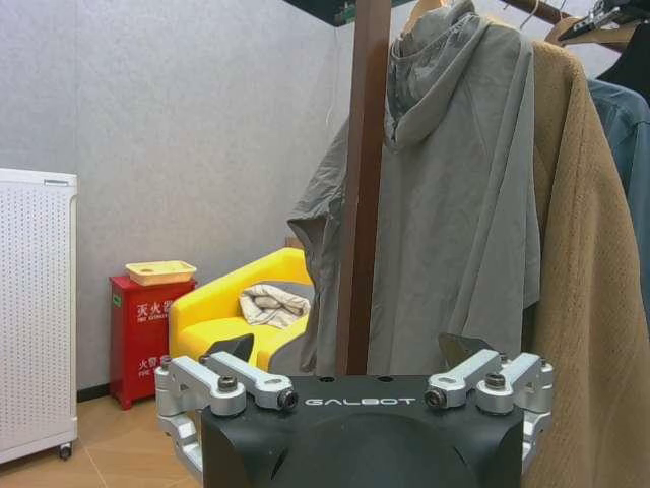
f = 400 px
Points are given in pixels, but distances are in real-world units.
distance from point (207, 68) to point (132, 128) is roughly 53 cm
Comparing how far point (59, 68) and point (33, 229) are from the camera, the nearer is point (33, 229).
Of point (276, 98) and point (63, 63), the shallower in depth is point (63, 63).
